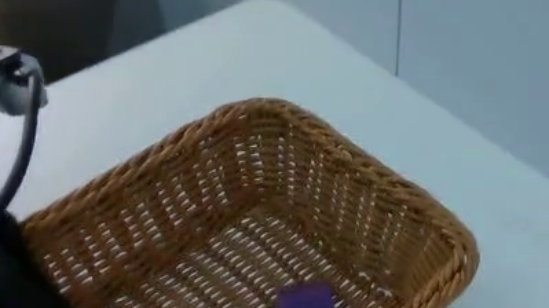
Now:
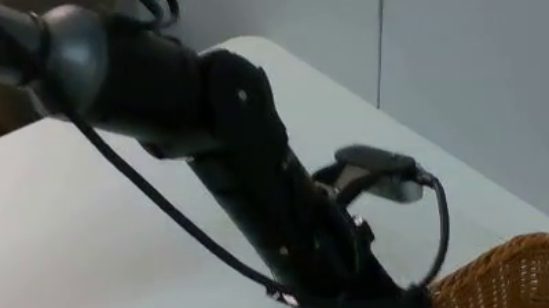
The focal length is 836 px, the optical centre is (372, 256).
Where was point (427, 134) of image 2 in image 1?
[446, 102]
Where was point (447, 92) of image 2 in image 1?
[469, 60]
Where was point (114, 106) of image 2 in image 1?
moved
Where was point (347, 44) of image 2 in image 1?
[365, 7]
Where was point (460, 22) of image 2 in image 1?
out of view
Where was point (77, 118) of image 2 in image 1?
moved
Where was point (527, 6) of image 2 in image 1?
out of view
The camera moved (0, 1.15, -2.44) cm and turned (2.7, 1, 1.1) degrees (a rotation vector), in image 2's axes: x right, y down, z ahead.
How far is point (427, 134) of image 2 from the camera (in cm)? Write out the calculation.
Same point in image 1: (446, 102)
Lens distortion: small
Without the rotation = (446, 102) rotated by (-2.7, -1, -1.1) degrees = (428, 141)
Shift in y = 141 - 134 = 7 px, too small to triangulate
Depth ≈ 90.0 cm
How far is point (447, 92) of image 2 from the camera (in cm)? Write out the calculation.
Same point in image 1: (469, 60)
Lens distortion: small
Without the rotation = (469, 60) rotated by (-2.7, -1, -1.1) degrees = (450, 100)
Shift in y = 100 - 92 = 8 px, too small to triangulate
Depth ≈ 84.1 cm
